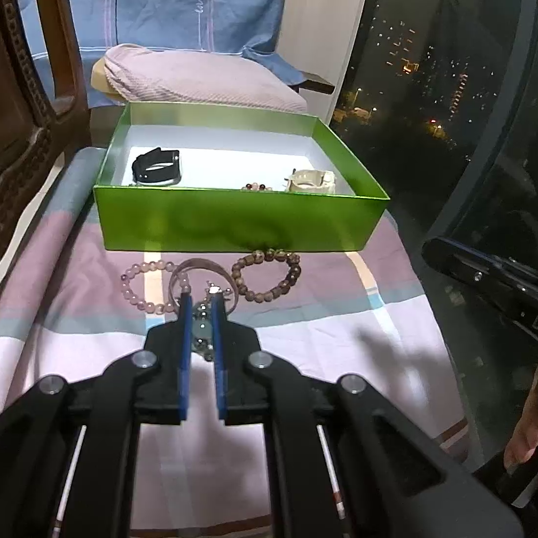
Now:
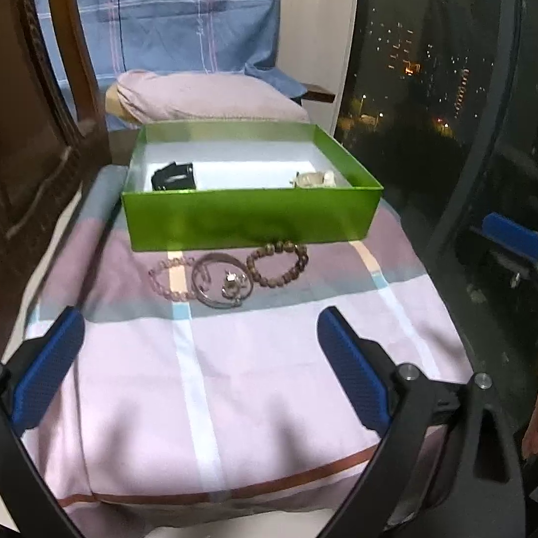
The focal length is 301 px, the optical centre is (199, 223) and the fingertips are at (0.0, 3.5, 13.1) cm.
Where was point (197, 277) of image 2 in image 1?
[175, 286]
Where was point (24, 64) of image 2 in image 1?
out of view
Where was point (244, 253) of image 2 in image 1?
[230, 259]
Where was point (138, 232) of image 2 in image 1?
[112, 229]
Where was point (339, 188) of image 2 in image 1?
[340, 194]
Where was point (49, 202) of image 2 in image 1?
[9, 195]
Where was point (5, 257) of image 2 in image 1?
out of view
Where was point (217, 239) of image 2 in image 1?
[201, 241]
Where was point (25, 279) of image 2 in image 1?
out of view
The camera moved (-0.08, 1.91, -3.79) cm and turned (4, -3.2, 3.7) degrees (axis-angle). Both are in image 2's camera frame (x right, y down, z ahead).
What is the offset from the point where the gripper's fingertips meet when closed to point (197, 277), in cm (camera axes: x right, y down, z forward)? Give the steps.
In image 1: (175, 286)
Lens distortion: small
With the camera's turn undone = (175, 286) rotated by (-4, 3.2, -3.7) degrees = (196, 309)
Disparity in y = 309 − 277 = 32 px
Pixels from centre = 309 − 223 = 86 px
Depth = (focal length × move down − pixels from centre × move ahead) ÷ disparity = (301 × 1.91 − 86 × (-3.79)) ÷ 32 = (574.91 − (-325.94)) ÷ 32 = 900.85 ÷ 32 = 28.2 cm
Right of the camera = (x − centre x) × depth ÷ focal length = (197 − 199) × 28.2 ÷ 301 = -0.2 cm
Down from the camera = (y − centre y) × depth ÷ focal length = (277 − 223) × 28.2 ÷ 301 = 5.1 cm
Offset = (right, down, depth) − fingertips = (-0.2, 5.1, 28.2) − (0.0, 3.5, 13.1) = (-0.2, 1.6, 15.1) cm
Between the fingers? no
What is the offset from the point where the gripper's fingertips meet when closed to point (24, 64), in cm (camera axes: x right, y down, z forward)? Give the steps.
In image 1: out of view, so can't triangulate
Estimated depth ≈ 20.2 cm
Right of the camera ≈ -15.2 cm
Down from the camera ≈ -13.8 cm
Offset = (right, down, depth) − fingertips = (-15.2, -13.8, 20.2) − (0.0, 3.5, 13.1) = (-15.2, -17.3, 7.1) cm
Between the fingers? no
